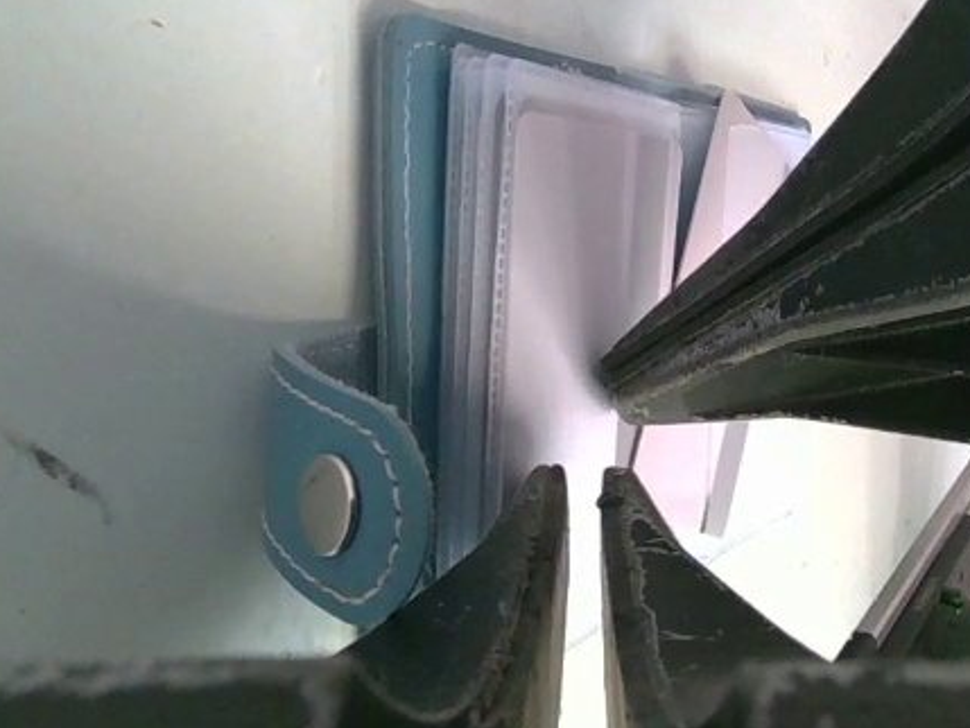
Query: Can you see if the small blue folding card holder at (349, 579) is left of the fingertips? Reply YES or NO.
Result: YES
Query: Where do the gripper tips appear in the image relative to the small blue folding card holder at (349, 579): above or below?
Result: The gripper tips appear above the small blue folding card holder at (349, 579) in the image.
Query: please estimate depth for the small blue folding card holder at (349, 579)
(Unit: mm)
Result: I'd say 113 mm.
